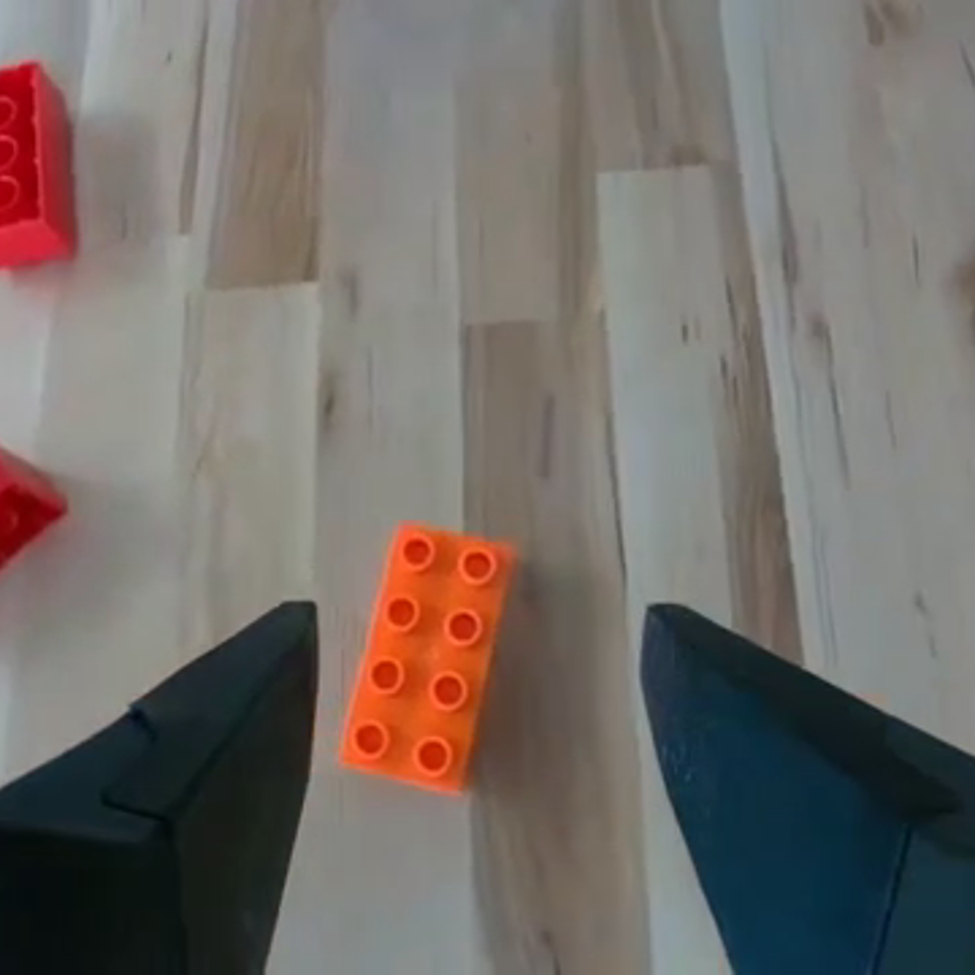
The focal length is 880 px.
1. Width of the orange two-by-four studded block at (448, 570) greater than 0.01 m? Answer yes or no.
Yes
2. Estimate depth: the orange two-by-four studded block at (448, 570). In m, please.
About 0.227 m
